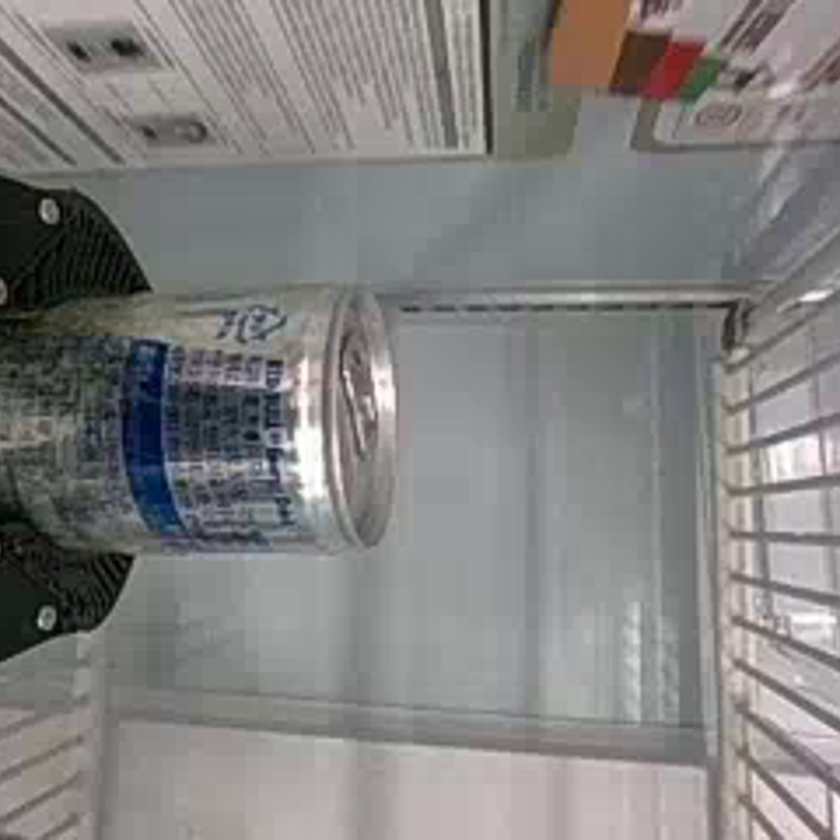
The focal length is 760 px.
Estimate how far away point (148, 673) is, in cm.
36.5
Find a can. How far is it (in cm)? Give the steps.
Position in the image: (152, 421)
Endpoints: (71, 306), (71, 547)
Size in the image = 547 − 306 = 241 px
Actual size ≈ 4.7 cm
Distance = focal length × actual size ÷ size in the image = 760 × 4.7 ÷ 241 = 14.8 cm
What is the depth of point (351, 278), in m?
0.304
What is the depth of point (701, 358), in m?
0.330
